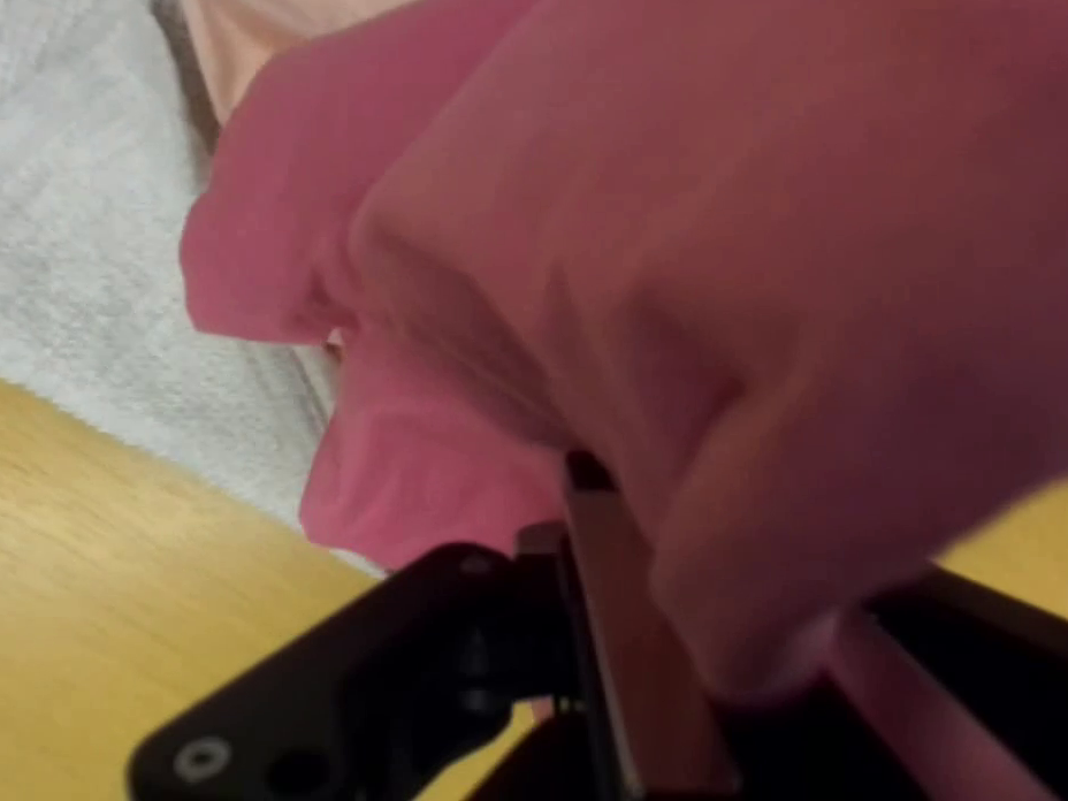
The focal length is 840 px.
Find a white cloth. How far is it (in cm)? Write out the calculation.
Location: (15, 192)
Opposite edges: (25, 386), (190, 56)
Span in the image = sqrt((190 - 25)^2 + (386 - 56)^2) = 369 px
Real span ≈ 11.4 cm
Depth = focal length * real span / span in the image = 840 * 11.4 / 369 = 26.0 cm
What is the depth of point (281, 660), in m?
0.10
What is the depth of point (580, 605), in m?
0.10
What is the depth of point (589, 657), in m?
0.09
